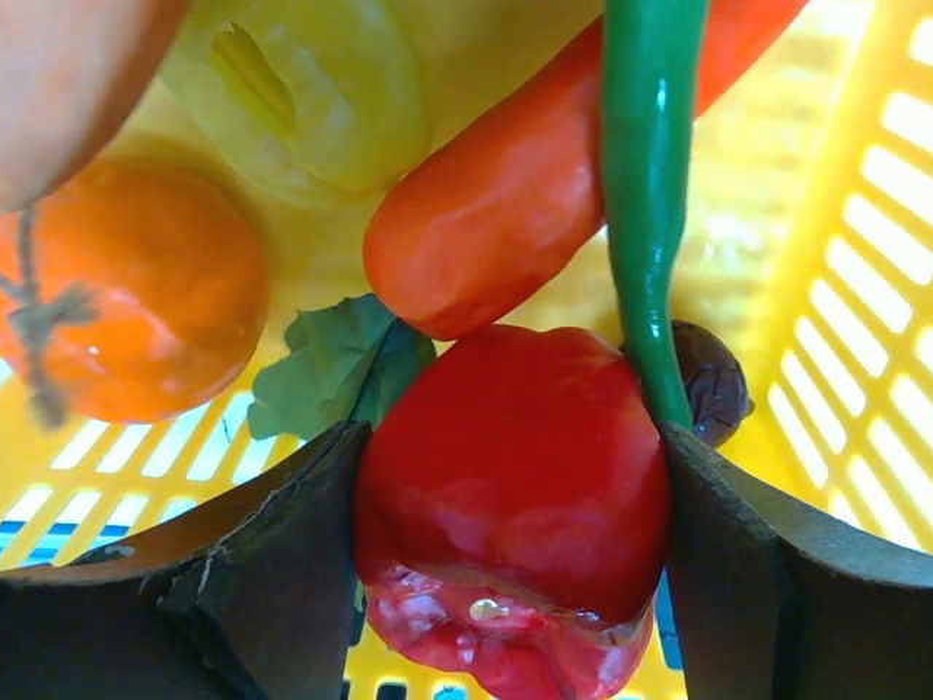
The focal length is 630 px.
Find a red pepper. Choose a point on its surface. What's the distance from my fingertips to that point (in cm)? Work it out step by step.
Where the fingertips would meet: at (512, 439), depth ≈ 14.9 cm
Red pepper: at (513, 511), depth ≈ 10.6 cm
Forward = object depth - fingertip depth = 10.6 - 14.9 = -4.3 cm
Right of the fingertips ≈ 0.1 cm
Down from the fingertips ≈ 0.7 cm
Total distance = sqrt(forward^2 + right^2 + down^2) = sqrt((-4.3)^2 + 0.1^2 + 0.7^2) = 4.4 cm
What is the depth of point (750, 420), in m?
0.24
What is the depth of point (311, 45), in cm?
13.9
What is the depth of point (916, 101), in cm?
16.0
